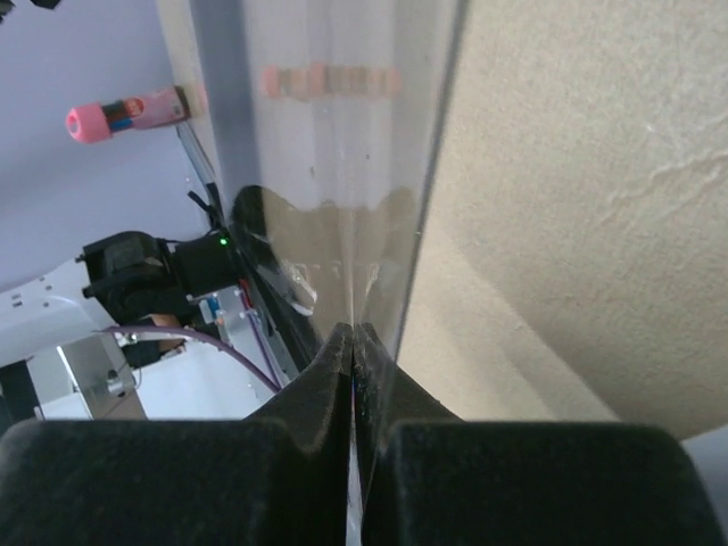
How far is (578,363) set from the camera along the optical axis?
4.92 inches

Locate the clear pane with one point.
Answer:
[334, 148]

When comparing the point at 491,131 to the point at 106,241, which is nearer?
the point at 491,131

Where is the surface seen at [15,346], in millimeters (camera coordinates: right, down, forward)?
(-330, 69, 458)

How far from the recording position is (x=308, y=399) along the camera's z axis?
86 millimetres

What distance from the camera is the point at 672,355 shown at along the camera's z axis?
0.10 meters

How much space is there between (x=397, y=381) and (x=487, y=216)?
2.49 inches

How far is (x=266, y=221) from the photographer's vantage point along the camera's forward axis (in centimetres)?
41.0

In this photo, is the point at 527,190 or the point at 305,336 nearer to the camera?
the point at 527,190

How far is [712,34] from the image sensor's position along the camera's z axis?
7.4 centimetres

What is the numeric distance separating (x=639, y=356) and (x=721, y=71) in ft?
0.19

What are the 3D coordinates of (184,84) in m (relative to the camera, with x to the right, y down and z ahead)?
(-0.210, -0.221, 0.578)

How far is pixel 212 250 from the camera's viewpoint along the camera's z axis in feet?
1.70

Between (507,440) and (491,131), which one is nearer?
(507,440)

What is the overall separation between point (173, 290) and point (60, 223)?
15.69 inches

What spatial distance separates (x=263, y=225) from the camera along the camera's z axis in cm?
42.5

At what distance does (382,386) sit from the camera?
0.309 feet

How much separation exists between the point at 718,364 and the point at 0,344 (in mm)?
541
